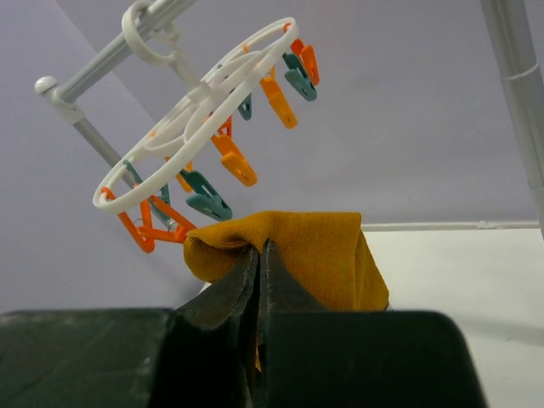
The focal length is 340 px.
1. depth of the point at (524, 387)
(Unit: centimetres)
Maybe 37.9 centimetres.
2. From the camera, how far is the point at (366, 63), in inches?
It's roughly 18.9 inches from the lens.
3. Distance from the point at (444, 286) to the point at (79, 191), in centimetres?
The distance is about 69.8 centimetres.
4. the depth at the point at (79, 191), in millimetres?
The camera is 681 millimetres from the point at (79, 191).
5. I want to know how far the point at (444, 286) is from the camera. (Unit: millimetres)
Roughly 518 millimetres.
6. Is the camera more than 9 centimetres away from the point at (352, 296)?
yes
